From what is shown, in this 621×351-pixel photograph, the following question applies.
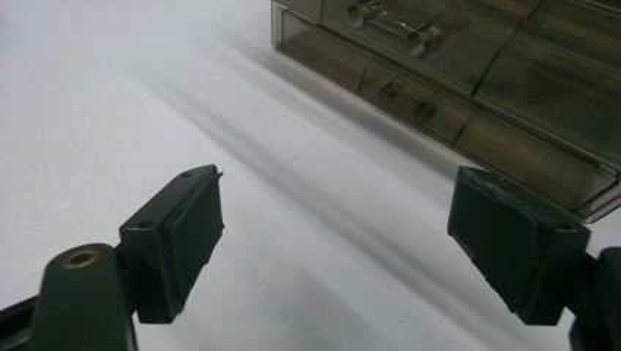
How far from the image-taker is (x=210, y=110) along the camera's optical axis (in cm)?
20.5

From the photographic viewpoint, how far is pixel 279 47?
24.3 centimetres

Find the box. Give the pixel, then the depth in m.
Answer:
[453, 66], 0.168 m

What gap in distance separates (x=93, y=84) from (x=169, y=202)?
0.621 ft

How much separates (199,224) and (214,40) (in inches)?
8.42

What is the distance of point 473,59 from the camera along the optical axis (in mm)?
160

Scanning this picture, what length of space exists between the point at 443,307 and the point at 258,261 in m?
0.086

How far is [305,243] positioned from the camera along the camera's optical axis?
6.11 inches

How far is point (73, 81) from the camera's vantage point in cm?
21.1

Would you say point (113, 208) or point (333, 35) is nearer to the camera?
point (113, 208)

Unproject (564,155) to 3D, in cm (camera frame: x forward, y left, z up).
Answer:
(15.8, -12.8, 1.0)

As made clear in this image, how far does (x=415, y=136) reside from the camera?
8.06 inches

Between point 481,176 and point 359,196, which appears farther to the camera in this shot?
point 359,196

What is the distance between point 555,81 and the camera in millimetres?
143

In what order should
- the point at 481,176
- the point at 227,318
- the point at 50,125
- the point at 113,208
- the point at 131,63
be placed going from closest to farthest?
the point at 481,176
the point at 227,318
the point at 113,208
the point at 50,125
the point at 131,63

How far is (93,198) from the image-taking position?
0.527ft

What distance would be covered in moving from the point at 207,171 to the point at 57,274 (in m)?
0.043

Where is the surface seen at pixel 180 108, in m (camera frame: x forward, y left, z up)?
(0.204, 0.083, 0.043)
